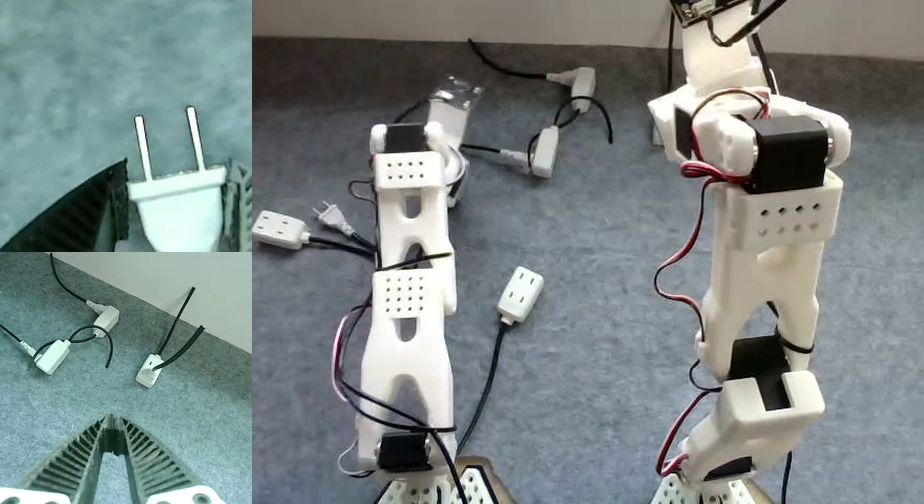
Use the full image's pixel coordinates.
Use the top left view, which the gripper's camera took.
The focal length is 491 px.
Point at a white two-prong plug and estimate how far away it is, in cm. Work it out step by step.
Location: (183, 224)
Opposite edges: (142, 224), (222, 225)
Size in the image = sqrt((222 - 142)^2 + (225 - 224)^2) = 80 px
Physical size ≈ 1.8 cm
Distance = focal length * physical size / size in the image = 491 * 1.8 / 80 = 11.0 cm
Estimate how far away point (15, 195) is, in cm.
11.7
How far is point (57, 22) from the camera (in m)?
0.105
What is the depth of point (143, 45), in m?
0.104
